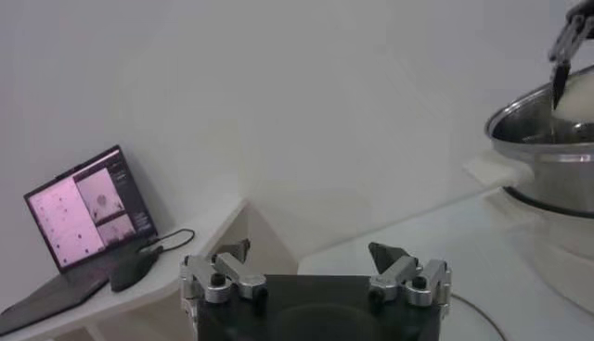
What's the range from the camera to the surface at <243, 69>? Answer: 68.5 centimetres
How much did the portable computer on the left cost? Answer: The photo can't tell us what it cost.
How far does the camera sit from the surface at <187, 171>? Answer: 77.5 centimetres
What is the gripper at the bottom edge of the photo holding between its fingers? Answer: Nothing
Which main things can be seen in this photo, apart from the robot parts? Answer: Laptop, black mouse, metal pot, white surfaces, cable
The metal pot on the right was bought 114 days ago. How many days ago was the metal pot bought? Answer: 114 days ago
